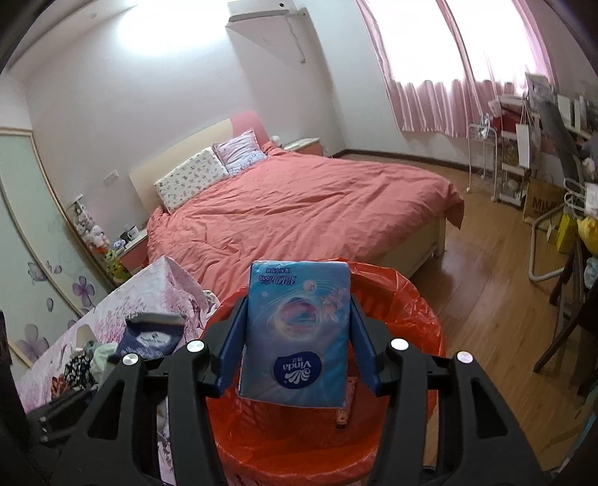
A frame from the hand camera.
Estimate the distance from the camera to point (241, 145). (in metres) Return JSON.

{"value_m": 2.12}

What depth would a depth sensor at the camera report for point (264, 295)? (in metres) Return JSON.

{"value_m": 0.11}

Does point (162, 269) fall at a range of less than 0.2 meters from the camera? Return JSON.

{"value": false}

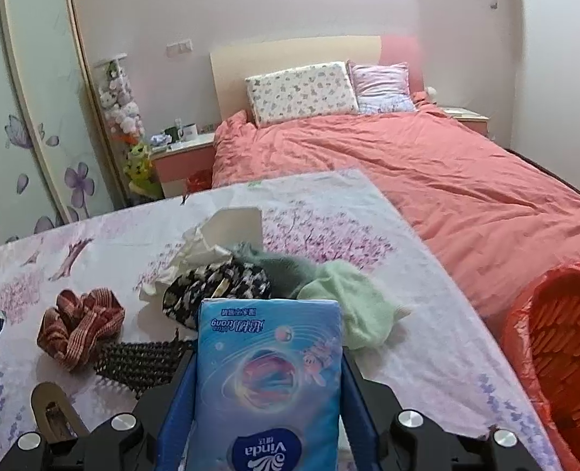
Estimate the distance from the camera to point (541, 232). (in metres) Return JSON.

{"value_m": 0.75}

What depth would a depth sensor at the camera report for point (232, 303)? (in metres) Return JSON.

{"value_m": 0.11}

Does point (412, 260) fall at a range of less than 0.6 meters from the camera? Return JSON.

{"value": true}

